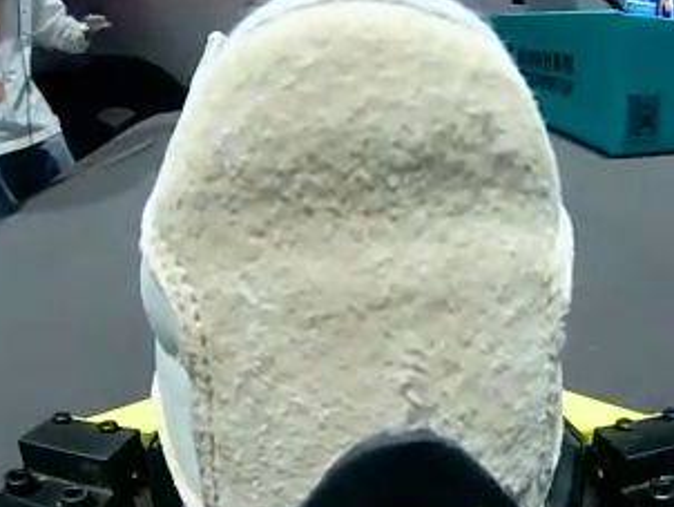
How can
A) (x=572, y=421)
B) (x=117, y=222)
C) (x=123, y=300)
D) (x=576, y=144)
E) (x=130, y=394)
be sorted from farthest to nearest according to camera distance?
1. (x=576, y=144)
2. (x=117, y=222)
3. (x=123, y=300)
4. (x=130, y=394)
5. (x=572, y=421)

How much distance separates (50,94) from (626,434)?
2.957 metres

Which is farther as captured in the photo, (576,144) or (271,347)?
(576,144)

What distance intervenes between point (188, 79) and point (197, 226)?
2617 mm

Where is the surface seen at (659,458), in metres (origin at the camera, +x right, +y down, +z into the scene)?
(0.054, 0.036, 0.061)

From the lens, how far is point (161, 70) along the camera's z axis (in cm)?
233.1

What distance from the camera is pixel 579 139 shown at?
444 mm

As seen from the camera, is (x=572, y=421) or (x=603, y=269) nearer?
(x=572, y=421)

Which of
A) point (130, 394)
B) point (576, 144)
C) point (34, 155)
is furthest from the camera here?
point (34, 155)

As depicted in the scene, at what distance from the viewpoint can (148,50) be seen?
228.1 centimetres

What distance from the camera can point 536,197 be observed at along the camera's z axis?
52 millimetres

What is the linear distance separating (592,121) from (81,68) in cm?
267.3

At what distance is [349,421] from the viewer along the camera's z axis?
0.051m

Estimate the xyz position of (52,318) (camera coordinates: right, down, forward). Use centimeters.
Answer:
(-15.7, 3.7, 22.6)

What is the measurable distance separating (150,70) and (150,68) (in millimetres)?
13

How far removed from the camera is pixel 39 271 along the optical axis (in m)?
0.281

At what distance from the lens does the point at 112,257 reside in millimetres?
292

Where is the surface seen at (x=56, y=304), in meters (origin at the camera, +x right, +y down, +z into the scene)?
(-0.162, 0.032, 0.240)

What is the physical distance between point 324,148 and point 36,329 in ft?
0.783

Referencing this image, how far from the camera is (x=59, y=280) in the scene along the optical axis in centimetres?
26.8

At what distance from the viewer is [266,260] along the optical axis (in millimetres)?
51

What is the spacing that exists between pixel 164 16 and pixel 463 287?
2.702 metres

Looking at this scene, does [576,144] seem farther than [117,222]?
Yes
